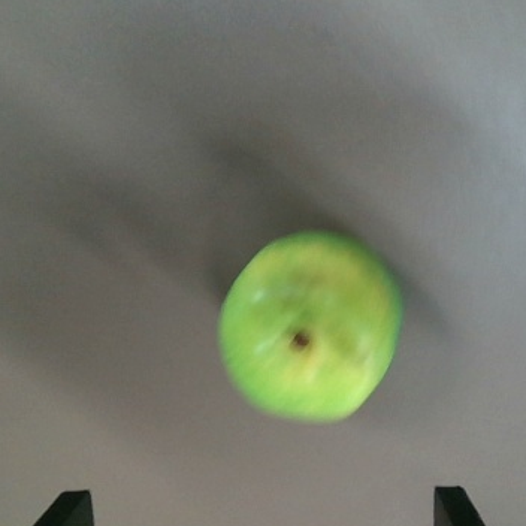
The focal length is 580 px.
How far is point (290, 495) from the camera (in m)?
0.323
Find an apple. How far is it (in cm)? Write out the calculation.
Location: (310, 316)
Opposite edges: (223, 306), (397, 344)
Size in the image = sqrt((397 - 223)**2 + (344 - 306)**2) = 178 px
Physical size ~ 7.3 cm
Distance = focal length * physical size / size in the image = 580 * 7.3 / 178 = 23.8 cm
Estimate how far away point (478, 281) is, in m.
0.271
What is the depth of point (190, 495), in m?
0.337
